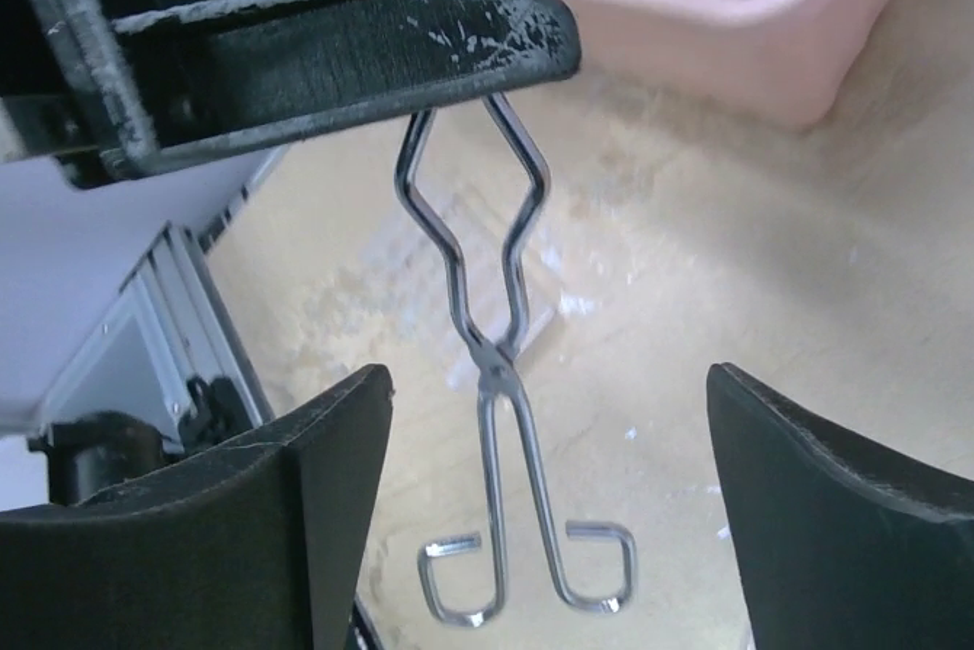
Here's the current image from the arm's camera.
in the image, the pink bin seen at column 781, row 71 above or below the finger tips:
above
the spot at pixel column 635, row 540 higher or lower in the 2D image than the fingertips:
lower
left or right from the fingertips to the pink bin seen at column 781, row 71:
right
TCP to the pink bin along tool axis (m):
0.171
